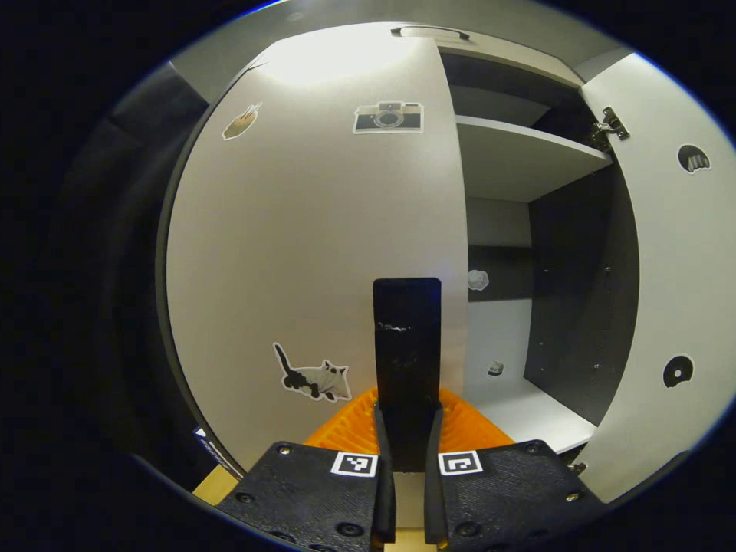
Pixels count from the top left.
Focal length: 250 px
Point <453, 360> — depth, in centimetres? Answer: 13.9
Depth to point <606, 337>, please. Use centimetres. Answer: 21.2
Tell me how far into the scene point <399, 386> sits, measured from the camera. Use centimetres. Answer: 10.6
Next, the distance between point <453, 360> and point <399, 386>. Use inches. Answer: 2.0
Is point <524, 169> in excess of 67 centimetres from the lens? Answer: Nope
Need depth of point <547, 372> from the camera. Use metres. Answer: 0.357
